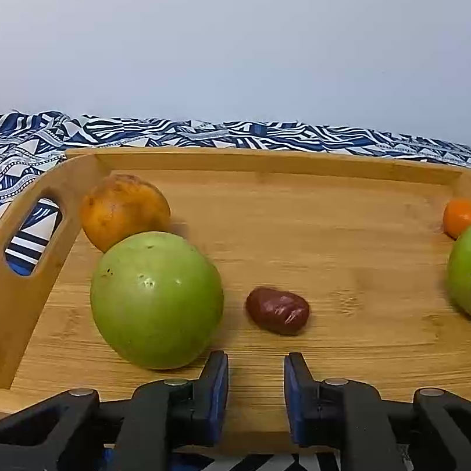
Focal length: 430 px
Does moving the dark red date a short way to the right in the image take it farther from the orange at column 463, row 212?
no
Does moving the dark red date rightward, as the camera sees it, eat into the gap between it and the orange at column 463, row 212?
yes
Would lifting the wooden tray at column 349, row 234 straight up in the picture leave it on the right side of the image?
yes
